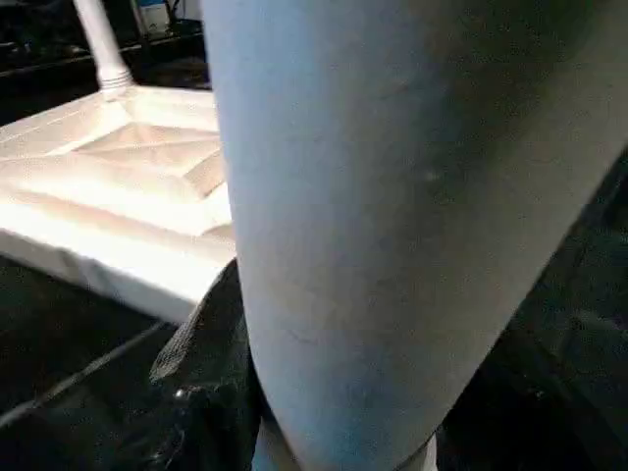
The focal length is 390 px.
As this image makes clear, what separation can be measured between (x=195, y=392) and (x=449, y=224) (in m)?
0.05

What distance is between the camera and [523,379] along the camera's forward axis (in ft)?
0.21

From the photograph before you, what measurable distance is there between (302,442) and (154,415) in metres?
0.03

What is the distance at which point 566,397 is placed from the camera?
0.06m

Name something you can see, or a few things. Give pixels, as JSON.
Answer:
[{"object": "leg", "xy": [392, 217]}]

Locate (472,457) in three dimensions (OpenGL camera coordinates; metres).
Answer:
(0.031, -0.042, -0.074)

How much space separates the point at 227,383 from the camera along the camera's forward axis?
0.07 meters

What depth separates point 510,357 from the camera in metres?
0.07

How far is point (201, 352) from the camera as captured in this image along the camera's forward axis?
0.226ft

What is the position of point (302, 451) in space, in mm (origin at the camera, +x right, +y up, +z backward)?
(-2, -44, -79)

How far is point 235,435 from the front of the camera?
68 millimetres

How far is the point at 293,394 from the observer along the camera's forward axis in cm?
7.0

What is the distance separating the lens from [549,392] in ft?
0.21

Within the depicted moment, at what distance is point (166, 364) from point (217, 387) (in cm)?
1.0
